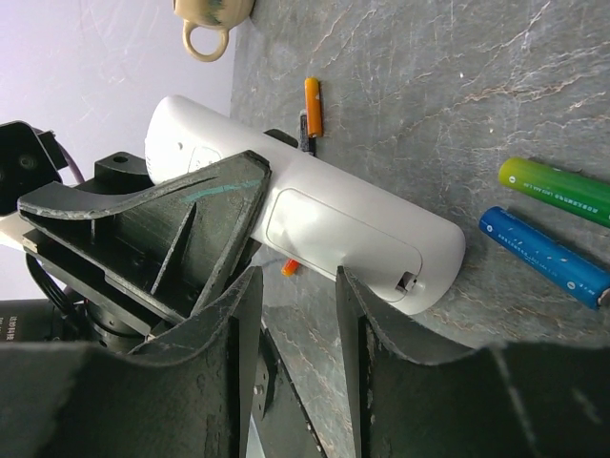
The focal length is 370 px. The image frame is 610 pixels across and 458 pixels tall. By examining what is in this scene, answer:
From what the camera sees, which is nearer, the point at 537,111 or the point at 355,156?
the point at 537,111

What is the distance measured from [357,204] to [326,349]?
15.5cm

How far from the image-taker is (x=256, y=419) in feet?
1.32

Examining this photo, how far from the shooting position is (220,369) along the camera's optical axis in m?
0.07

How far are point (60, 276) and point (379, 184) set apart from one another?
16.7cm

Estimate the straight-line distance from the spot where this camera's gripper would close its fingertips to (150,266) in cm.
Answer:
7.3

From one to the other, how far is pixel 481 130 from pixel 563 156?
1.34 inches

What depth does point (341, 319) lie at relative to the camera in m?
0.13

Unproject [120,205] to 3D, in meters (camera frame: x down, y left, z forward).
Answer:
(-0.010, 0.078, 0.157)

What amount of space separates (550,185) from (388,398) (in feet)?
0.27

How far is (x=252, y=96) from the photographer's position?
44.7cm

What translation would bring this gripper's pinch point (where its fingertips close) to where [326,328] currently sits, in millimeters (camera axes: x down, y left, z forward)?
(51, -19, 113)

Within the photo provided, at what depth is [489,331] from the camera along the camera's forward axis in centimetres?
13.7

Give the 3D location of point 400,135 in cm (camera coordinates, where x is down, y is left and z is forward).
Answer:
(-4.6, -4.8, 18.5)

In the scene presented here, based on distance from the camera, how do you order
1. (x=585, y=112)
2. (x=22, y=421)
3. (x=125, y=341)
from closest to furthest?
(x=22, y=421) < (x=585, y=112) < (x=125, y=341)

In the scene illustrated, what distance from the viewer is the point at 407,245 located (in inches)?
5.33

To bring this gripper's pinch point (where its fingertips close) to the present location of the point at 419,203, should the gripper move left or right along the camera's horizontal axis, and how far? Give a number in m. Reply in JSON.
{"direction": "right", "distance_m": 0.056}

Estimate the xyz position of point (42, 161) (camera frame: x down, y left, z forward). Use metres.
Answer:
(-0.038, 0.148, 0.208)

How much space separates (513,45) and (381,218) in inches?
2.94

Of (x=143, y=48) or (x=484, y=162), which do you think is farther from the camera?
(x=143, y=48)

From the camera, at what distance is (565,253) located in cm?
10.5

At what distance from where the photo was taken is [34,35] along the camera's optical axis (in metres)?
0.50

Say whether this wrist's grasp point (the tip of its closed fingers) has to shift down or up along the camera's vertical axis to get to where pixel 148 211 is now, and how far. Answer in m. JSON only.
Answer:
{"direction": "up", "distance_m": 0.026}

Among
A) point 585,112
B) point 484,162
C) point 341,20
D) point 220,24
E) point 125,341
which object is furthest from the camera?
point 220,24

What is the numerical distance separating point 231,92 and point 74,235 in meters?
0.48

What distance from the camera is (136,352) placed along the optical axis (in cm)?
7.2

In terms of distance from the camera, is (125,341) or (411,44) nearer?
(411,44)
